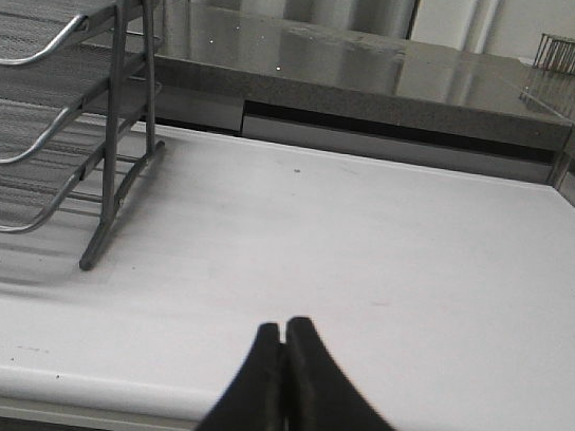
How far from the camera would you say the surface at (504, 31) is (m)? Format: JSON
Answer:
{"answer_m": 1.154}
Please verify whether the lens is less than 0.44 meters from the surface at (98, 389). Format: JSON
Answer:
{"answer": true}
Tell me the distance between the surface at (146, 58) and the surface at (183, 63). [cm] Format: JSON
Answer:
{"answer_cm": 15.3}
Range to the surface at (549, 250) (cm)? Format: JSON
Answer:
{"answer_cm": 58.2}
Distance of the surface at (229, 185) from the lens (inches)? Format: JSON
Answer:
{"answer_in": 24.4}
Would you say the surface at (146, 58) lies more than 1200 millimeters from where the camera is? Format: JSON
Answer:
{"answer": false}
